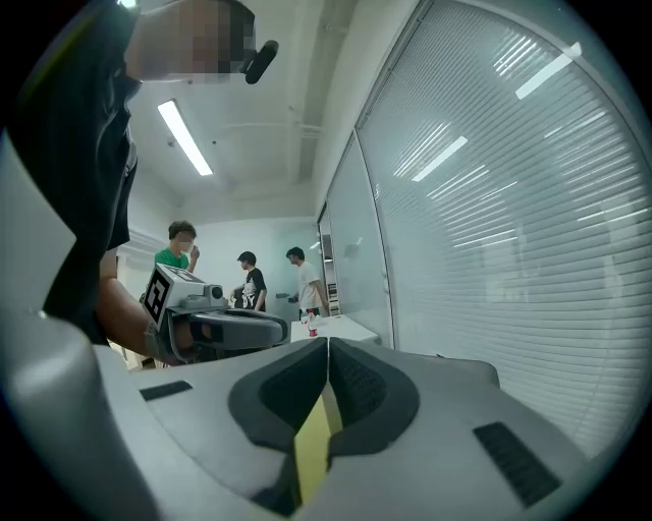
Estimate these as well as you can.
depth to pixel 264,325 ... 14.3 centimeters
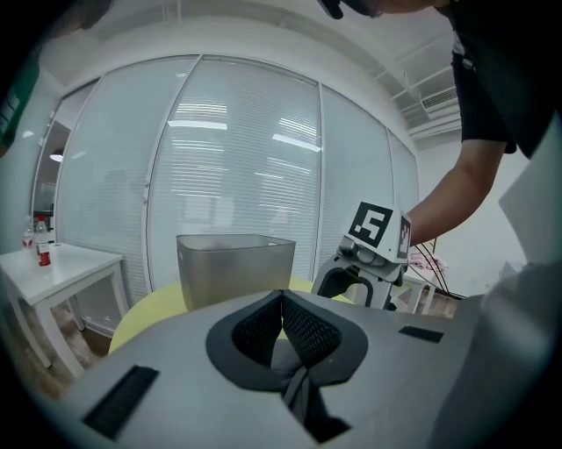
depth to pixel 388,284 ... 13.6 centimeters
